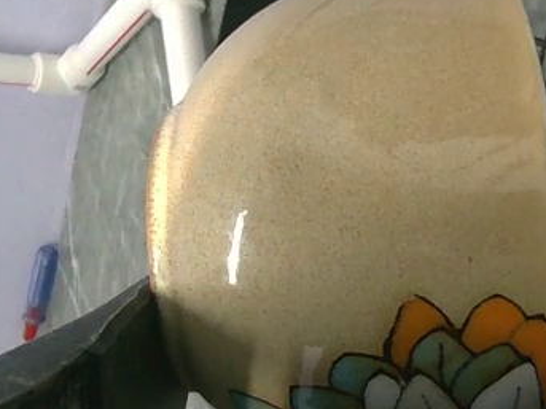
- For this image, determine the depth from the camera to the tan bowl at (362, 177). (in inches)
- Somewhere near 3.6 in.
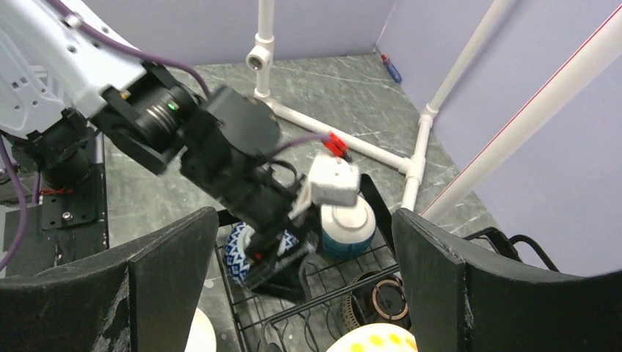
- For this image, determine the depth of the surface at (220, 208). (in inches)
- Somewhere near 21.7 in.
